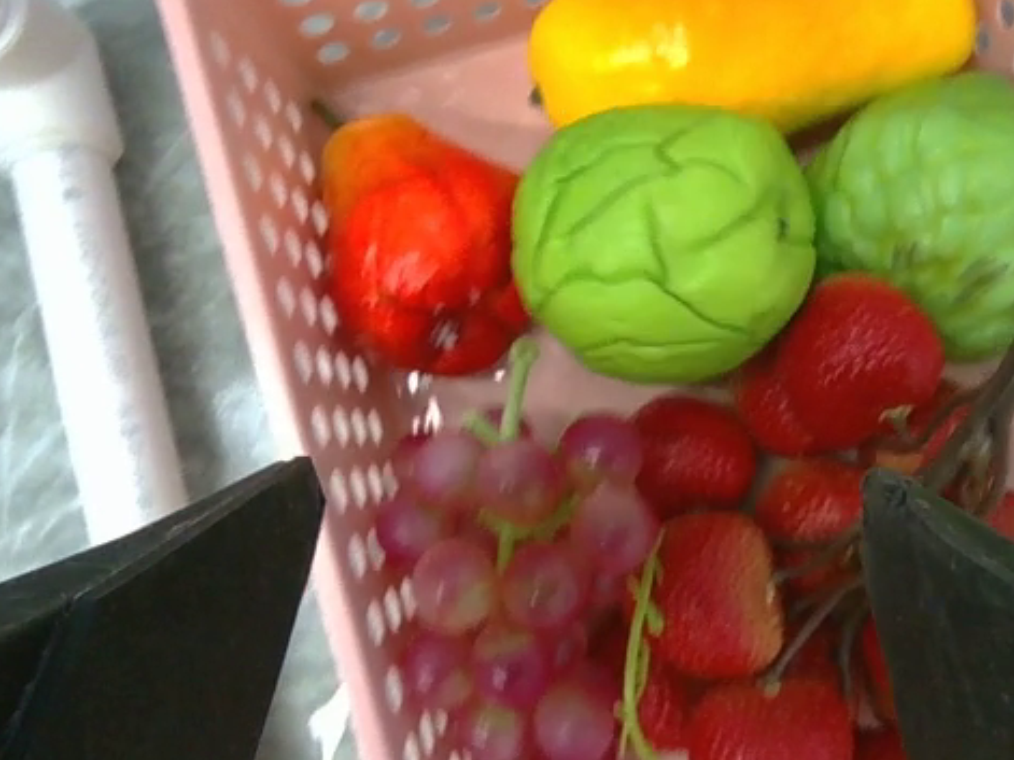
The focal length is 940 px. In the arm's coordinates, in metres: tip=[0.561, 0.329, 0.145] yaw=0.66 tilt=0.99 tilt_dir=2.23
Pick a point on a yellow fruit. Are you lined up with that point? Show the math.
Yellow fruit: at (793, 11)
Spot straight below the gripper: (594, 484)
Offset right in the picture ≈ 0.049 m
Offset up in the picture ≈ 0.117 m
Picture right, in the arm's axes = (cos(yaw), sin(yaw)) = (cos(0.66), sin(0.66)) = (0.790, 0.613)
Picture up, in the arm's axes = (-sin(yaw), cos(yaw)) = (-0.613, 0.790)
Move = offset right · picture right + offset up · picture up = 0.049 · (0.790, 0.613) + 0.117 · (-0.613, 0.790) = (-0.033, 0.122) m
Goal = tip + move = (0.561, 0.329) + (-0.033, 0.122) = (0.528, 0.451) m
Distance to move = √((-0.033)² + 0.122²) = 0.126 m
Lined up (within 0.02 m)? 0.126 ≥ 0.02, so no
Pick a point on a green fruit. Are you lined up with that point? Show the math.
Green fruit: at (659, 209)
Spot straight below the gripper: (594, 484)
Offset right in the picture ≈ 0.014 m
Offset up in the picture ≈ 0.059 m
Picture right, in the arm's axes = (cos(yaw), sin(yaw)) = (cos(0.66), sin(0.66)) = (0.790, 0.613)
Picture up, in the arm's axes = (-sin(yaw), cos(yaw)) = (-0.613, 0.790)
Move = offset right · picture right + offset up · picture up = 0.014 · (0.790, 0.613) + 0.059 · (-0.613, 0.790) = (-0.025, 0.055) m
Goal = tip + move = (0.561, 0.329) + (-0.025, 0.055) = (0.536, 0.384) m
Distance to move = √((-0.025)² + 0.055²) = 0.060 m
Lined up (within 0.02 m)? 0.060 ≥ 0.02, so no
